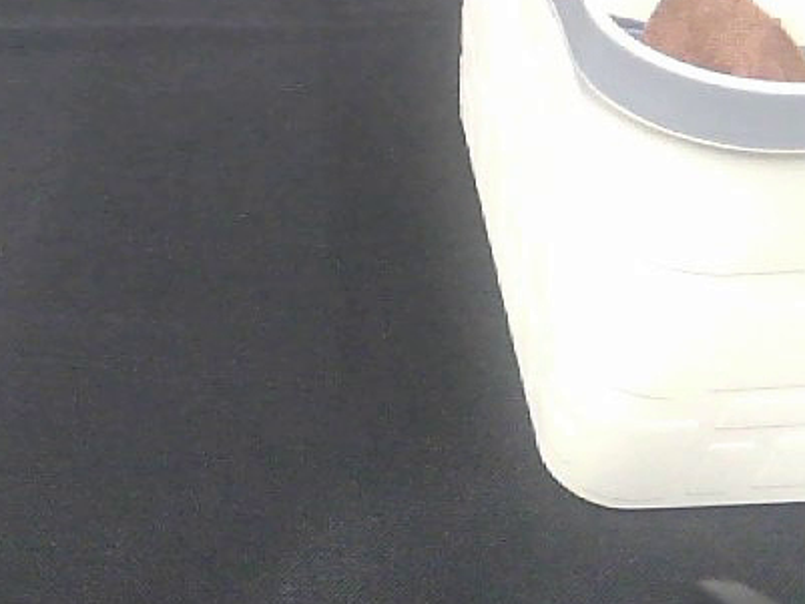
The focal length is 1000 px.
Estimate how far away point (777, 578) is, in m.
0.40
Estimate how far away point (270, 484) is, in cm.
43.6
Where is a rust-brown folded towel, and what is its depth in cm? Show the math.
Location: (731, 33)
Edges: (658, 3), (801, 51)
Size in pixels = √((801 - 658)² + (51 - 3)²) = 151 px
Physical size ≈ 6.9 cm
Depth = focal length · physical size / size in pixels = 1000 · 6.9 / 151 = 45.7 cm
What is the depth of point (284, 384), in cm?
47.1
